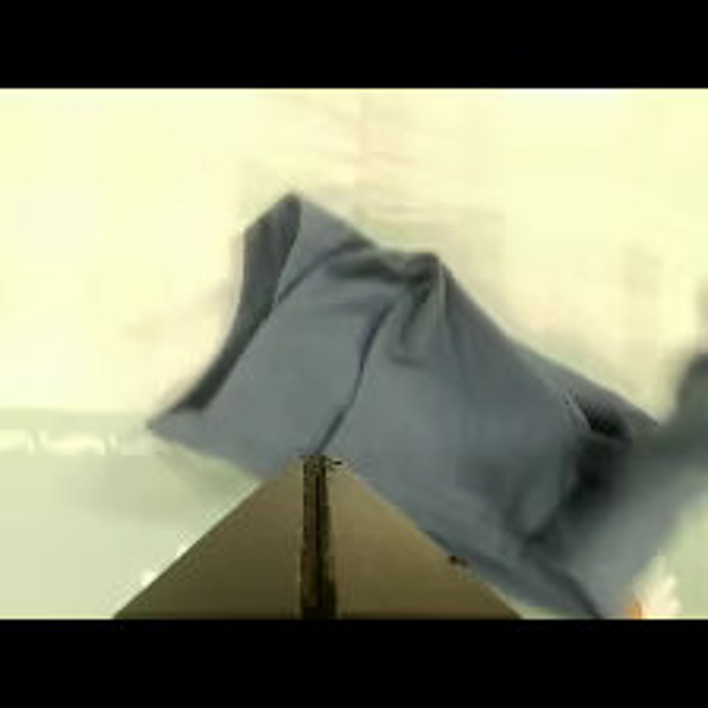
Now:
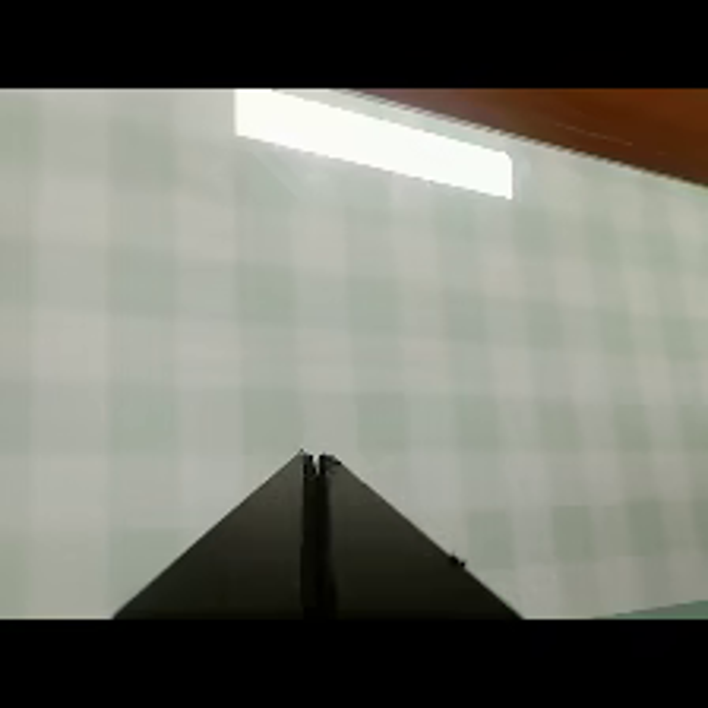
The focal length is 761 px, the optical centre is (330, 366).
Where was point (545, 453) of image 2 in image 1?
[616, 280]
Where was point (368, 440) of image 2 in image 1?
[456, 240]
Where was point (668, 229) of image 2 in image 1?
out of view
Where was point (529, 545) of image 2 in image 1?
[591, 360]
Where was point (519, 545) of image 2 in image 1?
[582, 358]
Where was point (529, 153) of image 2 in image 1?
out of view
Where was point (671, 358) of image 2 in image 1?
out of view
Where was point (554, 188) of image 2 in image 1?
out of view
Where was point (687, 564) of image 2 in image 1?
out of view
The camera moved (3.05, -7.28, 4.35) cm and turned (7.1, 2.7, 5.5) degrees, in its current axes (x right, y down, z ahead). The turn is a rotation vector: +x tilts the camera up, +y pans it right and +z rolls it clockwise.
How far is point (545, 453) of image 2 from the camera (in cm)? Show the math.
Same point in image 1: (616, 280)
Lens distortion: small
With the camera's turn undone = (616, 280) rotated by (-7.1, -2.7, -5.5) degrees = (569, 351)
Shift in y = 351 - 453 = -102 px
Pixels from centre = 351 - 366 = -15 px
Depth = (focal length × move down - pixels from centre × move ahead) / shift = (761 × (-7.28) - (-15) × 4.35) / (-102) = (-5540.08 - (-65.25)) / (-102) = -5474.83 / (-102) = 53.7 cm
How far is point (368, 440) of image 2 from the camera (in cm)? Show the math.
Same point in image 1: (456, 240)
Lens distortion: small
With the camera's turn undone = (456, 240) rotated by (-7.1, -2.7, -5.5) degrees = (410, 326)
Shift in y = 326 - 440 = -114 px
Pixels from centre = 326 - 366 = -40 px
Depth = (focal length × move down - pixels from centre × move ahead) / shift = (761 × (-7.28) - (-40) × 4.35) / (-114) = (-5540.08 - (-174)) / (-114) = -5366.08 / (-114) = 47.1 cm
